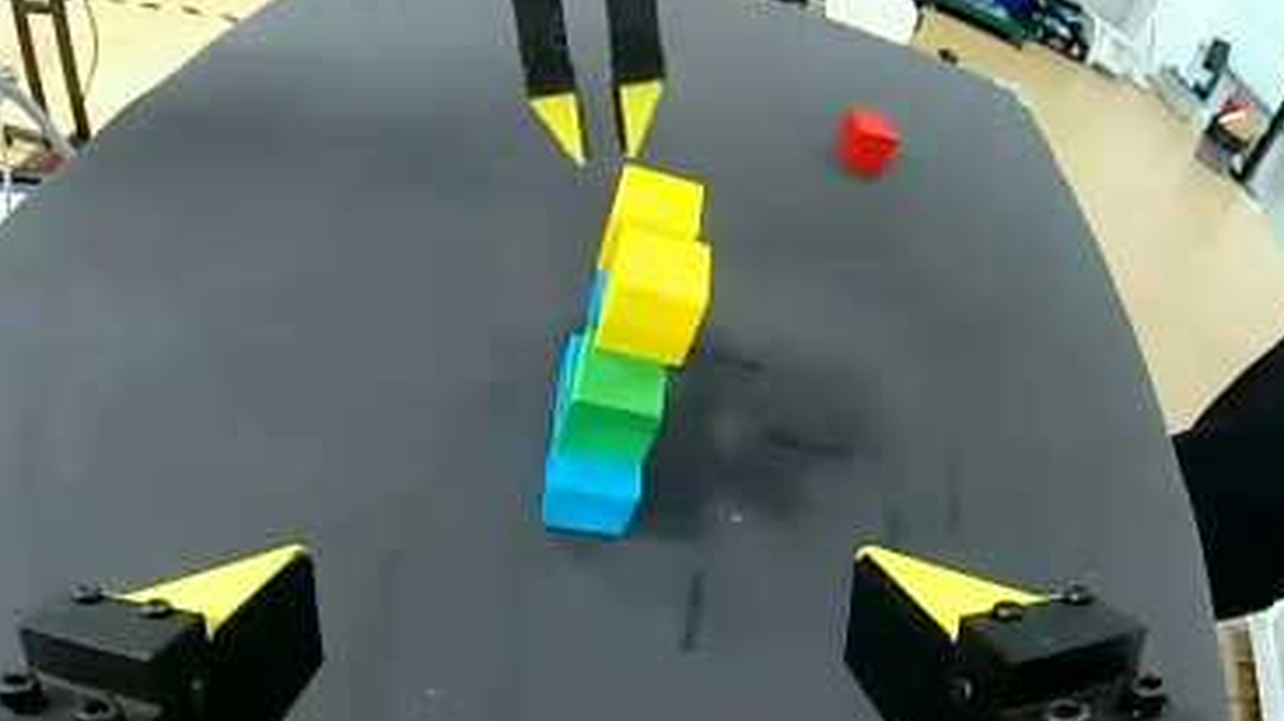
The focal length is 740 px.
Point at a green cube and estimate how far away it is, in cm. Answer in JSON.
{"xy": [614, 397], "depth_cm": 23.3}
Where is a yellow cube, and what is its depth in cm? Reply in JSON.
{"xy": [662, 274], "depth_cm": 23.1}
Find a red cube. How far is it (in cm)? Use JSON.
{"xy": [862, 141], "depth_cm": 46.5}
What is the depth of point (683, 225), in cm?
25.2
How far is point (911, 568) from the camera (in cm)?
9.5
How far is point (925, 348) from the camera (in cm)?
36.4
